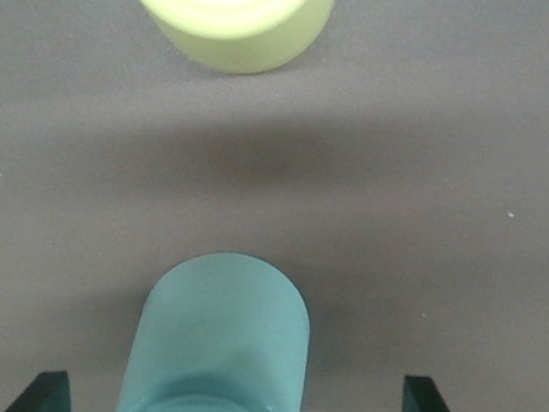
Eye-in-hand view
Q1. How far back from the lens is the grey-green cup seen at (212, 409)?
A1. Around 16.7 cm.

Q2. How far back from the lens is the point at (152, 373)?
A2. Around 17.6 cm.

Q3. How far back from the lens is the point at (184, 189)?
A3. Around 23.8 cm.

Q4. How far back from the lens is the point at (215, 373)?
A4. Around 17.0 cm.

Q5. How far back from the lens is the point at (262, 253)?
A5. Around 24.5 cm.

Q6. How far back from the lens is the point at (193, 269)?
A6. Around 23.5 cm.

